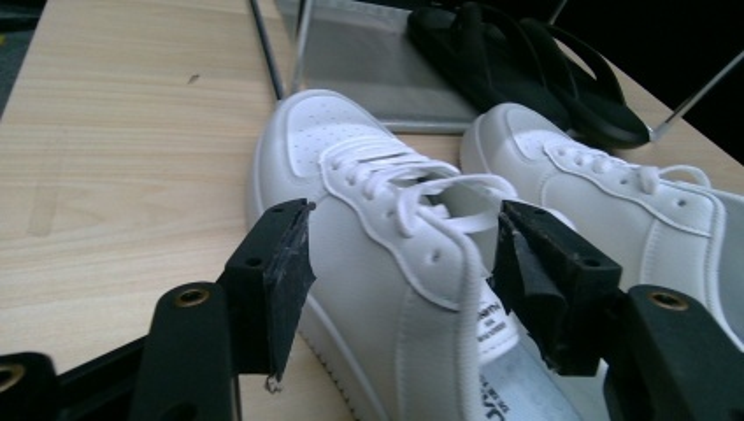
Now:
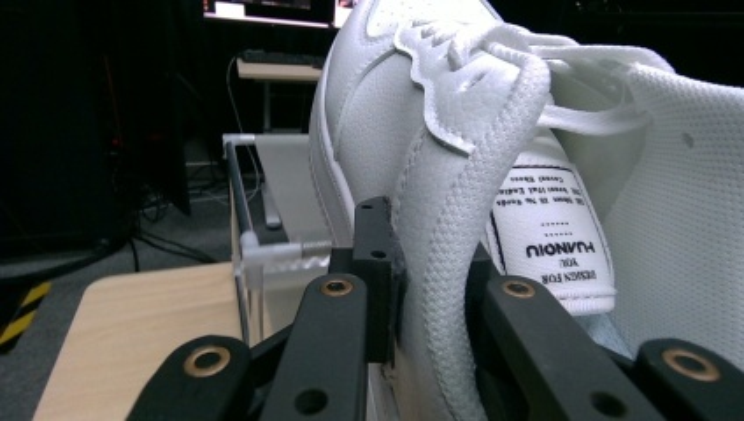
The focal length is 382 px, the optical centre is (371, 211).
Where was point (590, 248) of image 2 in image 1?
moved
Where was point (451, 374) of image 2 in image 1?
out of view
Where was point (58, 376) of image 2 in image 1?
[49, 26]
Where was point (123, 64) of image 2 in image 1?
out of view
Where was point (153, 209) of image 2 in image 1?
out of view
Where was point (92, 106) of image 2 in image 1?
out of view
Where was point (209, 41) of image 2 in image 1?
out of view
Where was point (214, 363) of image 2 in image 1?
on the gripper
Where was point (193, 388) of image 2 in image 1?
on the gripper
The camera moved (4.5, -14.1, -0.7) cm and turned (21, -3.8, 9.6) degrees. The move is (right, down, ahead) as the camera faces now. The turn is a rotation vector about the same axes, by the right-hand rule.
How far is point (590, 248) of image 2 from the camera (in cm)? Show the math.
In image 1: it moved, so can't triangulate
Depth ≈ 10.2 cm
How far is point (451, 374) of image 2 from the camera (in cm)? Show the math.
In image 1: out of view, so can't triangulate
Depth ≈ 7.4 cm
